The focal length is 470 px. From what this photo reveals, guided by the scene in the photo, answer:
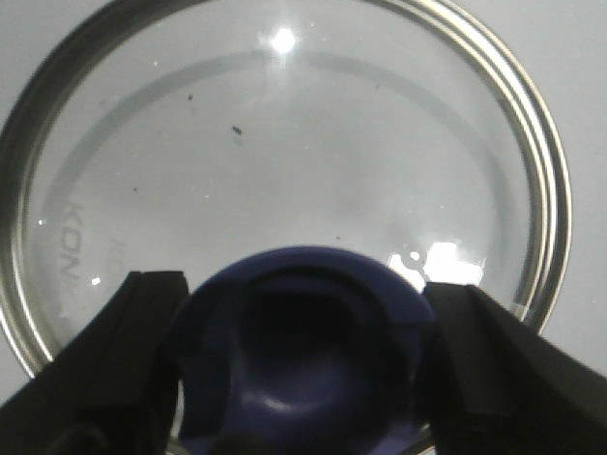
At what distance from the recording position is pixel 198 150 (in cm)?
15.9

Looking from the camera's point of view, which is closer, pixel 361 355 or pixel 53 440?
pixel 53 440

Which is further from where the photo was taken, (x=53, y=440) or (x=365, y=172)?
(x=365, y=172)

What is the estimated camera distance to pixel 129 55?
149mm

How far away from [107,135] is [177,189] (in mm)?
28

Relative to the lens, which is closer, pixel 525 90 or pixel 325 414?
pixel 325 414

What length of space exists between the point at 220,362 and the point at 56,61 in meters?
0.115

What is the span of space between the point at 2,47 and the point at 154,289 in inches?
4.15

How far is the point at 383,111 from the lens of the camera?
0.159 m

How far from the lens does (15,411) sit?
71 millimetres

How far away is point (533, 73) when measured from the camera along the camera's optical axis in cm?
15.8

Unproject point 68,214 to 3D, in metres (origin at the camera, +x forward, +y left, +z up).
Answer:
(0.161, 0.079, 0.004)

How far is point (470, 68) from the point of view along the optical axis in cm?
15.6

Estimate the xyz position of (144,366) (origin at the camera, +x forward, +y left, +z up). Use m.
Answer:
(0.082, 0.027, -0.023)

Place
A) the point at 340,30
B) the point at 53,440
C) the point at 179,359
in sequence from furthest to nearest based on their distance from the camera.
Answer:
the point at 340,30 → the point at 179,359 → the point at 53,440

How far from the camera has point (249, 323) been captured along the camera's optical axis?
0.094 metres

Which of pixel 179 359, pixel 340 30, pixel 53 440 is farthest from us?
pixel 340 30

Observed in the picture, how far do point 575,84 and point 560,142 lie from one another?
20 millimetres

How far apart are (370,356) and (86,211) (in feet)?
0.371

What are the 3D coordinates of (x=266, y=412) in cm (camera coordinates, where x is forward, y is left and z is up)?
(9.5, 0.7, -3.6)

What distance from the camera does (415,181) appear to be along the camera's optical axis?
0.543 feet

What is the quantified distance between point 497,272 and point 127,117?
0.140 metres

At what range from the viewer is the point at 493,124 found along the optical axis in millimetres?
162
